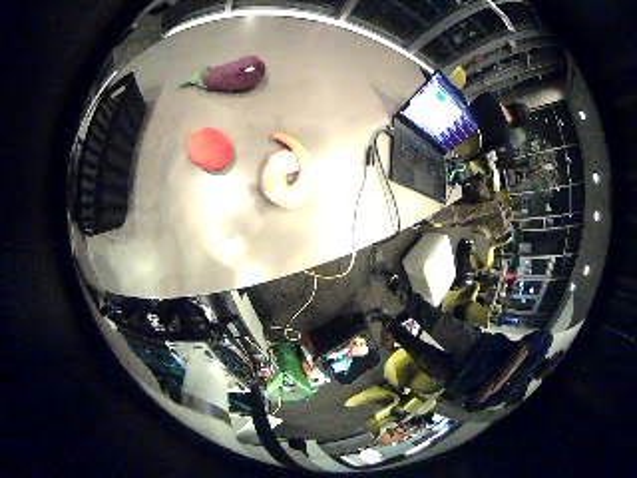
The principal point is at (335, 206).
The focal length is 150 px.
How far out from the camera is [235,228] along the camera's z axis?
0.850 feet

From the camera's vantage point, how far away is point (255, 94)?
29.3 centimetres

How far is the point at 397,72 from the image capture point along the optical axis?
0.580 m

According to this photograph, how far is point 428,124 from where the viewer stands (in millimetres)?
491

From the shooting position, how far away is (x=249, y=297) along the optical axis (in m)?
0.745

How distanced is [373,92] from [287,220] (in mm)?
525

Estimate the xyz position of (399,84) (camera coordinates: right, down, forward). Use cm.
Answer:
(29.0, -54.5, 56.3)

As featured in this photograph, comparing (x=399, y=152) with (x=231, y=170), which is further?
(x=399, y=152)

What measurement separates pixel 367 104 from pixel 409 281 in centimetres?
153.5

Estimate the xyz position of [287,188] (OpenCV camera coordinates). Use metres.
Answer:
(-0.099, -0.024, 0.287)

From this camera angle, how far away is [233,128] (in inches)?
10.59

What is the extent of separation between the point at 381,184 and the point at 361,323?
1233mm

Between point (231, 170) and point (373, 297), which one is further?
point (373, 297)

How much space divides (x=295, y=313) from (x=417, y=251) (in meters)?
1.120

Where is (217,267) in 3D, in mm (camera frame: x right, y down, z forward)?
(-240, 136, 232)

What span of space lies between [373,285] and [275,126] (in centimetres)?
130.5

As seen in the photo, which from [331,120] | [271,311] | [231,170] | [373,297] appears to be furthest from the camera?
[373,297]

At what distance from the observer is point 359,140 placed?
0.415 metres

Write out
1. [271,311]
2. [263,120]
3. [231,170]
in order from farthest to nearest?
[271,311] > [263,120] > [231,170]

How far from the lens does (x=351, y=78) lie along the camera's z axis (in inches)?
17.05

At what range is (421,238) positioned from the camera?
56.07 inches

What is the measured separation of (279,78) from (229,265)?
1.560 feet

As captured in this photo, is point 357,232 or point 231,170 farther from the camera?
point 357,232
